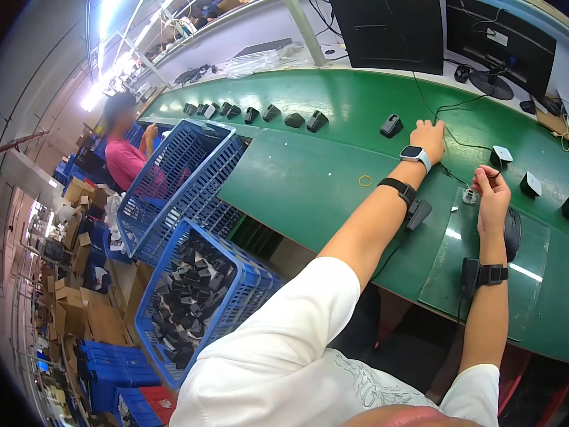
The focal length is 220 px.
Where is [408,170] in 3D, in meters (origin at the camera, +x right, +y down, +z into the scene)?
(0.230, -0.079, 0.355)

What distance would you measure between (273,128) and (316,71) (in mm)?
419

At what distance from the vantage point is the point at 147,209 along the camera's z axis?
44.45 inches

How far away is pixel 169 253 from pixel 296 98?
31.81 inches

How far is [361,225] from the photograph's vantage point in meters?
0.314

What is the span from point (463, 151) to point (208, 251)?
2.830 feet

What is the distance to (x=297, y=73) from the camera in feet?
3.133

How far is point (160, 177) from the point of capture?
42.99 inches

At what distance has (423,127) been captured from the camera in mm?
407

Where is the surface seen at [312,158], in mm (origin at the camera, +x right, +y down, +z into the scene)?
(78, -160, 613)

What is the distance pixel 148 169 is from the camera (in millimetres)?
1009

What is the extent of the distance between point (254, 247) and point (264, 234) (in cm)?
9.5

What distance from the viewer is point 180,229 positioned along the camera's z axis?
0.814m

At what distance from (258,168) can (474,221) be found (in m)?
0.624

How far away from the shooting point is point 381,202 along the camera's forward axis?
328mm

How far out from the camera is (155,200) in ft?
3.803

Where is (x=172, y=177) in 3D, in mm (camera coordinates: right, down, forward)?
(-662, -206, 1149)

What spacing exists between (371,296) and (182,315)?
0.676 m
